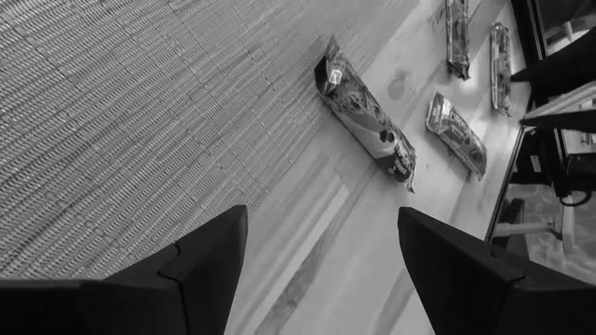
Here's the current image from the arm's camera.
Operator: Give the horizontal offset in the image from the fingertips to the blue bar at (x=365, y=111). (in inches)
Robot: 1.3 in right
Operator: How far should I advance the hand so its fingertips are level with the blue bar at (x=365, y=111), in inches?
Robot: around 4.0 in
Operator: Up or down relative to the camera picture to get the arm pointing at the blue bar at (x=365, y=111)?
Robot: up
